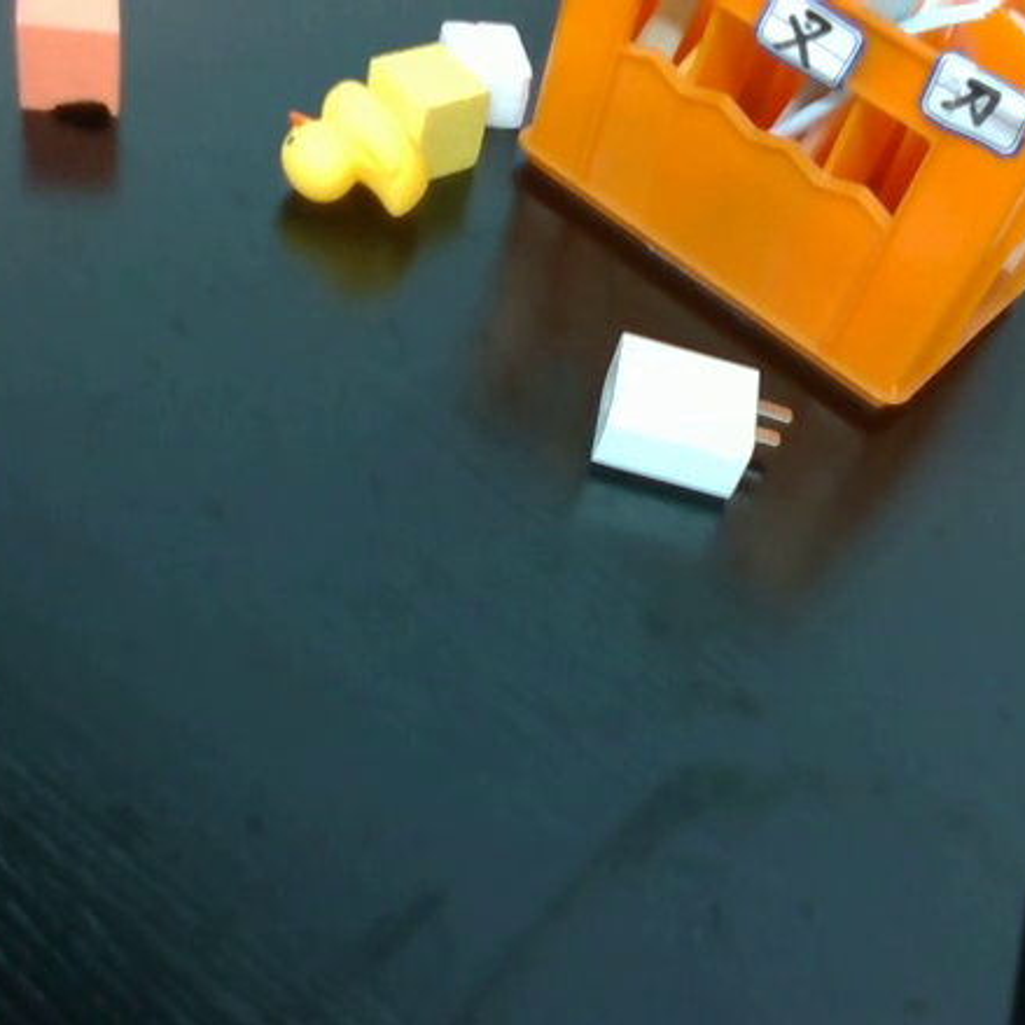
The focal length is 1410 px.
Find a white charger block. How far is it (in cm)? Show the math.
Position in the image: (678, 409)
Endpoints: (604, 396), (755, 437)
Size in pixels = sqrt((755 - 604)^2 + (437 - 396)^2) = 156 px
Physical size ≈ 5.5 cm
Distance from the camera = focal length * physical size / size in pixels = 1410 * 5.5 / 156 = 49.7 cm
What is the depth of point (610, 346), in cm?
54.5
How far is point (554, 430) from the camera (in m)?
0.509
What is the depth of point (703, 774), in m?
0.438
